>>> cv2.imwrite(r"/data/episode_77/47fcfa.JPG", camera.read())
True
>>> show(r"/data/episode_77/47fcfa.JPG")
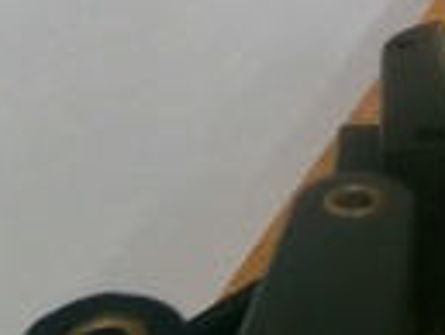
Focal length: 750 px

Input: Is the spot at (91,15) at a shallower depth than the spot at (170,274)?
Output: No
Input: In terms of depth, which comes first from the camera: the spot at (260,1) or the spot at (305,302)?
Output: spot at (305,302)
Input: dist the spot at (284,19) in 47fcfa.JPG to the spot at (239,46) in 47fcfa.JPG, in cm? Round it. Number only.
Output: 1
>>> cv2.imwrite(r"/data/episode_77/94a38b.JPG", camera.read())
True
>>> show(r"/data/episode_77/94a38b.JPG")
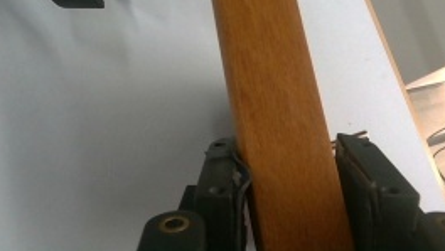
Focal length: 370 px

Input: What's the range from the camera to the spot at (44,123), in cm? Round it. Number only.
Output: 18
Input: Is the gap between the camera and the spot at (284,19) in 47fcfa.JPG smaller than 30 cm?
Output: Yes
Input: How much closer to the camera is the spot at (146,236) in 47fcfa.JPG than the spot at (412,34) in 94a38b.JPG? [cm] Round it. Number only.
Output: 147
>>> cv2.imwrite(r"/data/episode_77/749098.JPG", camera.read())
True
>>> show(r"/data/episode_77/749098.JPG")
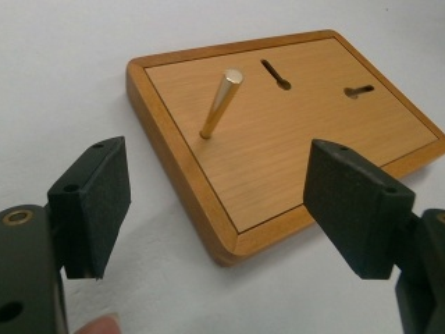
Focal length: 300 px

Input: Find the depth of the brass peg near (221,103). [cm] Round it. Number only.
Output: 13
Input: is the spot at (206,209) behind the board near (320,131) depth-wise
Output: No
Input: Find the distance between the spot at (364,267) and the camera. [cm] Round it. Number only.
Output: 8
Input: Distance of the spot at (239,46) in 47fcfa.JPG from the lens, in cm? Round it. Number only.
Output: 15
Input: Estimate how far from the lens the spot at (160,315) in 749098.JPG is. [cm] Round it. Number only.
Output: 12
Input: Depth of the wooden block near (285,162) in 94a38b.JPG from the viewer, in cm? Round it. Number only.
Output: 9
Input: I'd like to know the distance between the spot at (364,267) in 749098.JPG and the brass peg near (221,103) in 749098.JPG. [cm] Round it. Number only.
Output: 8
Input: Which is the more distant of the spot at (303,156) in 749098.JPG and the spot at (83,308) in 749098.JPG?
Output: spot at (303,156) in 749098.JPG
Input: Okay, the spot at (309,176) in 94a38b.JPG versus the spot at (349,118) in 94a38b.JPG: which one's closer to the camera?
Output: spot at (309,176) in 94a38b.JPG
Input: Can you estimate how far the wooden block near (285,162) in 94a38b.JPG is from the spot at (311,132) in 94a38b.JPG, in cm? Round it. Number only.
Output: 1
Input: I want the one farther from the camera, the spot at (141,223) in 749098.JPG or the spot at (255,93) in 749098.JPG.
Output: spot at (255,93) in 749098.JPG
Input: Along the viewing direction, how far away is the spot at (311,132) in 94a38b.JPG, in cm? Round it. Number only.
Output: 9
